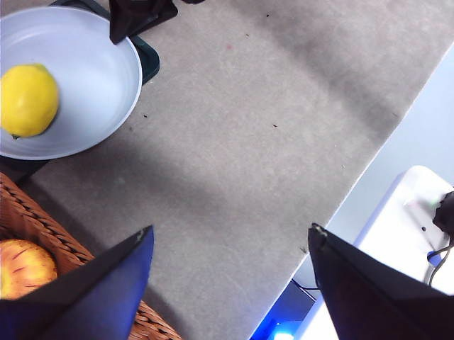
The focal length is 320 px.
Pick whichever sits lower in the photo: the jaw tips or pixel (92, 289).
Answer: pixel (92, 289)
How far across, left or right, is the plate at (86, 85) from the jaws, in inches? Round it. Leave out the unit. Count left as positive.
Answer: 7
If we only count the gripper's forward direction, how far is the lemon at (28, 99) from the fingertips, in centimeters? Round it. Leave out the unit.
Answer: 22
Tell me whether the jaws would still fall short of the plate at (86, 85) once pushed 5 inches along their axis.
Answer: yes
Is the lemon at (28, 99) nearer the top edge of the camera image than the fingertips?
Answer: yes
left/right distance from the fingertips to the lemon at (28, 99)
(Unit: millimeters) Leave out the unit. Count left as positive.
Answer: 208
